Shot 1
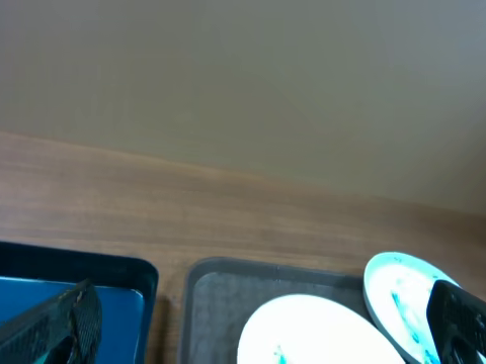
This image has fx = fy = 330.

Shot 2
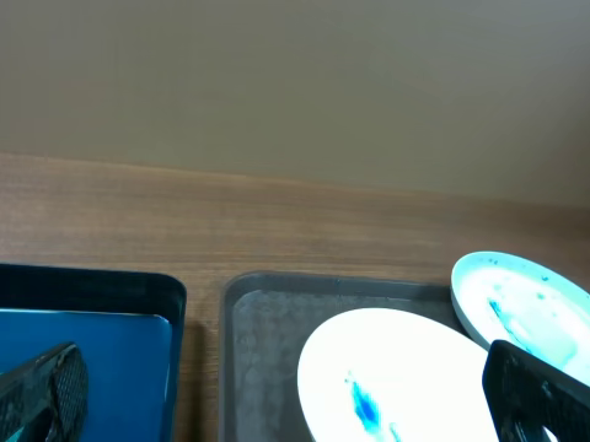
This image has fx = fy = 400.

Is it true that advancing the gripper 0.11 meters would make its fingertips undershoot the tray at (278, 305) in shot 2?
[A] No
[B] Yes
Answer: [B] Yes
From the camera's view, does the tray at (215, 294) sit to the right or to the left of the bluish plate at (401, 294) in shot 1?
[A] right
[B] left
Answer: [B] left
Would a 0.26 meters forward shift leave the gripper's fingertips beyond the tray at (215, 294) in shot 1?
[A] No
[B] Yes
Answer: [B] Yes
